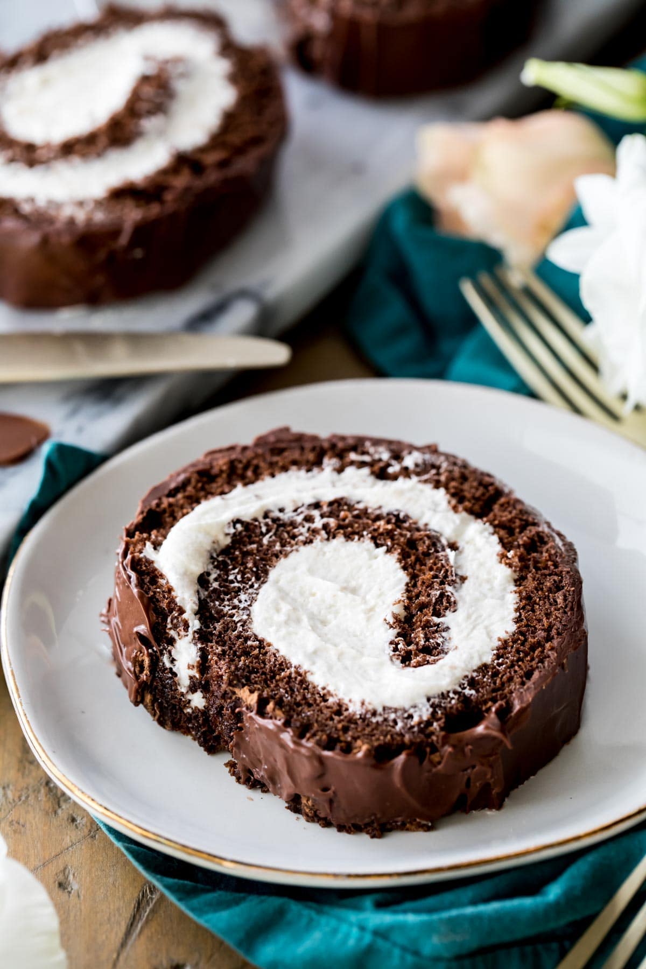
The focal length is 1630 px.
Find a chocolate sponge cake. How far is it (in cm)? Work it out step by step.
Pixel: (352, 627)
Opposite edges: (120, 557), (581, 697)
Size in the image = √((581 − 120)² + (697 − 557)²) = 482 px
True size ≈ 9.1 cm
Distance = focal length × true size ÷ size in the image = 1630 × 9.1 ÷ 482 = 30.8 cm
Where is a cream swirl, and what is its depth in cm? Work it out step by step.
Pixel: (338, 571)
Opposite edges: (149, 547), (512, 617)
Size in the image = √((512 − 149)² + (617 − 547)²) = 370 px
True size ≈ 7.1 cm
Distance = focal length × true size ÷ size in the image = 1630 × 7.1 ÷ 370 = 31.3 cm
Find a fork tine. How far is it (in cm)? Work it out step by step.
Pixel: (545, 356)
Opposite edges: (477, 276), (613, 429)
Size in the image = √((613 − 477)² + (429 − 276)²) = 205 px
True size ≈ 4.8 cm
Distance = focal length × true size ÷ size in the image = 1630 × 4.8 ÷ 205 = 38.2 cm
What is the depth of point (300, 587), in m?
0.31
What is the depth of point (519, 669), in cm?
29.4
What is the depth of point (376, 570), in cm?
31.6
